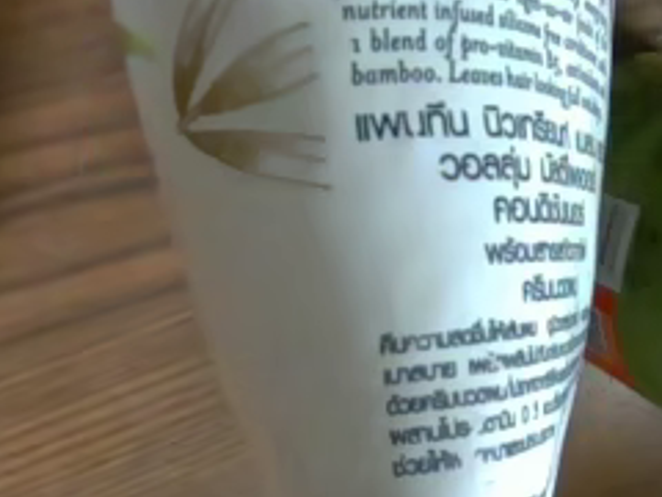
Measured from the camera, the spot at pixel 412,4 is 6.7 cm away.
Measured point to point, the spot at pixel 588,407 and the spot at pixel 23,164 are 13.8 cm apart.
Relative to the spot at pixel 285,150, the spot at pixel 23,164 is further back by 8.6 cm.
A straight line from the spot at pixel 412,4 to the spot at pixel 285,150 would be 1.4 cm long.
By my estimate, the spot at pixel 588,407 is 21.3 cm from the camera.
The z-distance from the camera to the spot at pixel 439,258 is 6.6 cm.
Between the spot at pixel 426,305 and the spot at pixel 635,191, the one that lies farther from the camera is the spot at pixel 635,191.
The distance of the spot at pixel 635,191 from the spot at pixel 439,258 is about 10.1 cm.
